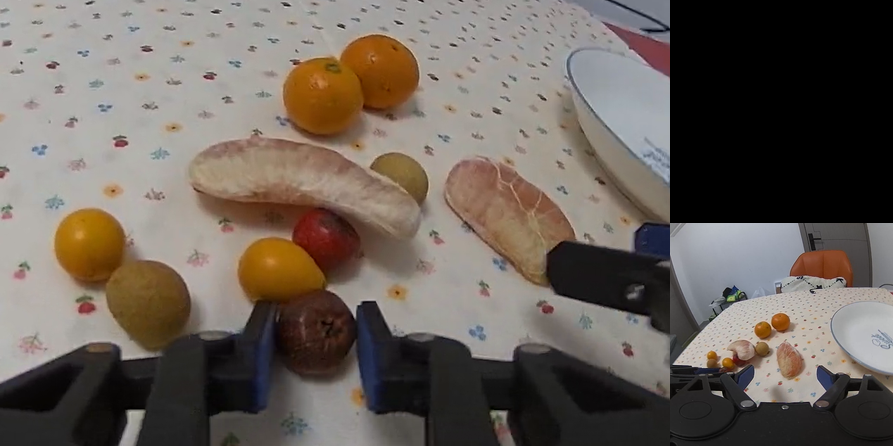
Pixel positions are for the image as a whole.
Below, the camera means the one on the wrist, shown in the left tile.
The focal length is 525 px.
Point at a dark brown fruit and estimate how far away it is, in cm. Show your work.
Position in the image: (315, 331)
Endpoints: (315, 291), (315, 378)
Span in pixels = 378 - 291 = 87 px
Real span: about 2.7 cm
Distance from the camera = focal length * real span / span in pixels = 525 * 2.7 / 87 = 16.3 cm
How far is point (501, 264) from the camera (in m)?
0.221
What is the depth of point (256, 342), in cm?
11.5
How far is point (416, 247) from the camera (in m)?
0.217
